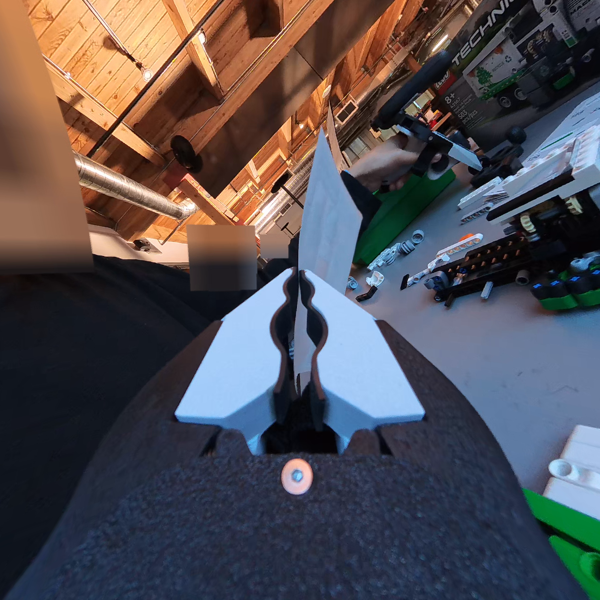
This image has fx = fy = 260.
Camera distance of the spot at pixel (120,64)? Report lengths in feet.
8.5 feet

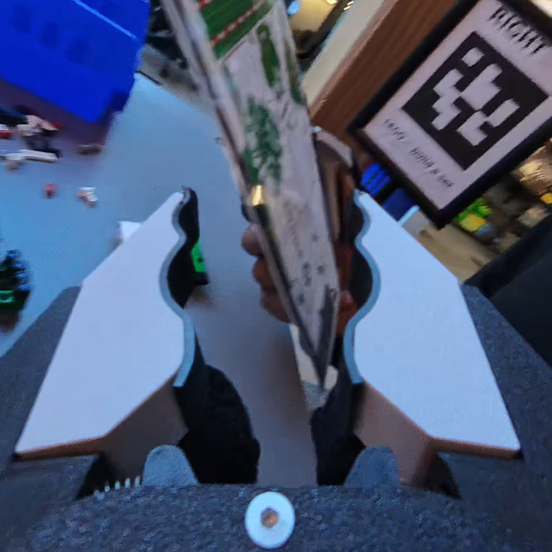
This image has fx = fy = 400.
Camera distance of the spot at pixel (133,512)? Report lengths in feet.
0.2 feet

